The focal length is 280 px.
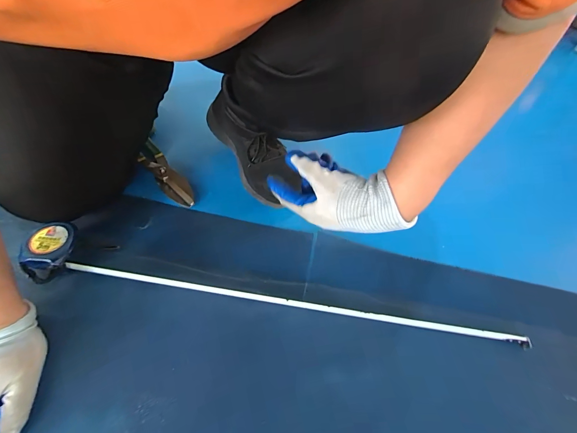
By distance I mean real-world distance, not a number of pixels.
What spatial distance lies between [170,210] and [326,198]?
286 millimetres

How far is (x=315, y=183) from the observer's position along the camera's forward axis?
1.023ft

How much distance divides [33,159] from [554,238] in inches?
56.27

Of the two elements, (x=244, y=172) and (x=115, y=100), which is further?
(x=244, y=172)

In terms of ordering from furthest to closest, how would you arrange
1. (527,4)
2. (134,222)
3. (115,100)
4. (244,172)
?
(244,172)
(134,222)
(115,100)
(527,4)

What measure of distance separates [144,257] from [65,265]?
8.9 centimetres

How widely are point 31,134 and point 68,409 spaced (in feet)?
1.012

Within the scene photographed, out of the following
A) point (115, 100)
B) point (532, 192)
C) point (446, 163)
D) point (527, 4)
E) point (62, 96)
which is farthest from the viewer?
point (532, 192)

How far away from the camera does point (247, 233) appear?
47.3cm

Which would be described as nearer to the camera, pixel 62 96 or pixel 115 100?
pixel 62 96

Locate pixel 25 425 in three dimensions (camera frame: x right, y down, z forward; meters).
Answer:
(-0.248, 0.197, 0.268)

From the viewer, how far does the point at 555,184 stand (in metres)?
1.112

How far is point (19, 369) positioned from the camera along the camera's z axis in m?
0.275

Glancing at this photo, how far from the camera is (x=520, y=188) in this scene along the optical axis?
1.269 m

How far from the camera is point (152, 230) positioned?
43.7 cm

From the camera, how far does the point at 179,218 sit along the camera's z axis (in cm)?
46.1

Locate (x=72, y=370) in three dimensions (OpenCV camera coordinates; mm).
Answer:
(-234, 166, 307)

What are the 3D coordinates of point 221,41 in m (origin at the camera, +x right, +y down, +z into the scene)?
(-0.036, -0.095, 0.154)

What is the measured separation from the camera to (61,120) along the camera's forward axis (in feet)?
1.144

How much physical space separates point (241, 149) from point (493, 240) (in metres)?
1.322

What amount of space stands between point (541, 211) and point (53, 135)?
4.951ft

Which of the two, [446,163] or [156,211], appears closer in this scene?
[446,163]

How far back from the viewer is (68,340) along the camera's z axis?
322 mm
